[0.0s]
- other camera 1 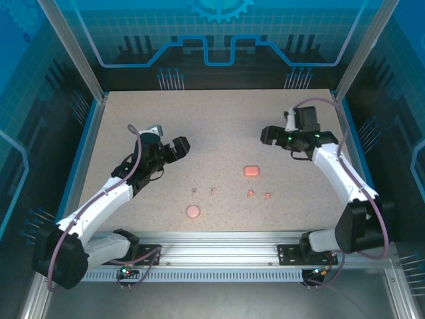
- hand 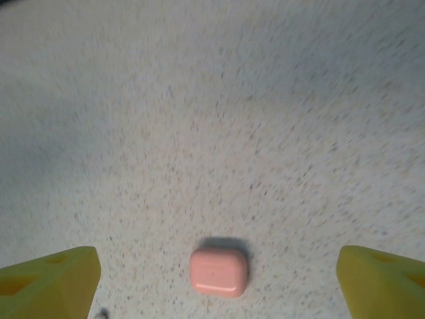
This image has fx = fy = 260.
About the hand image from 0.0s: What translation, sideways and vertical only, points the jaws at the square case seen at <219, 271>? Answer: Correction is 0.2 in to the right and 5.2 in down.
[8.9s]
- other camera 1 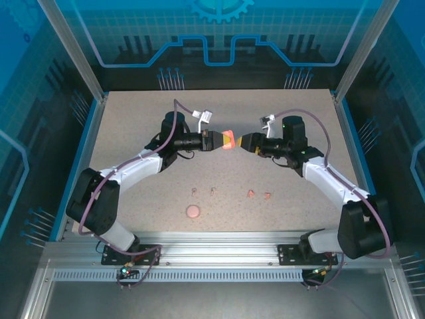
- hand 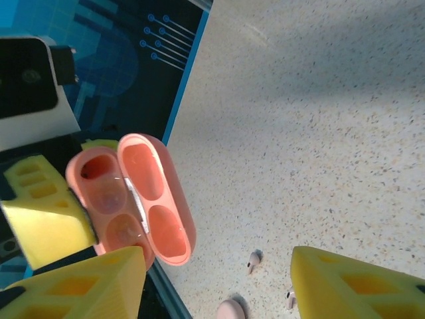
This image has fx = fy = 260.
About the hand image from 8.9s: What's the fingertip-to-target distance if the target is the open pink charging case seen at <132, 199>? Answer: approx 2.0 in
